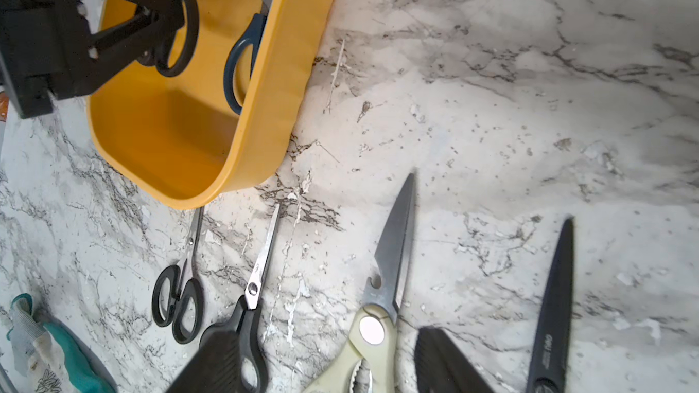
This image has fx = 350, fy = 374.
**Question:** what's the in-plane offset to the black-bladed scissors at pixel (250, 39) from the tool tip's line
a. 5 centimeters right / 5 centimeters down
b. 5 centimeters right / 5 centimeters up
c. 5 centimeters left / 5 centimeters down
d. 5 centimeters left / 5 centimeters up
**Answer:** d. 5 centimeters left / 5 centimeters up

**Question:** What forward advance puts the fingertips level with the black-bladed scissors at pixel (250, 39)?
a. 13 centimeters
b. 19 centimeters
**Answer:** b. 19 centimeters

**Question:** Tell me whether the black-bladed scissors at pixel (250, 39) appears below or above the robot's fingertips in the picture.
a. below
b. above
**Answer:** b. above

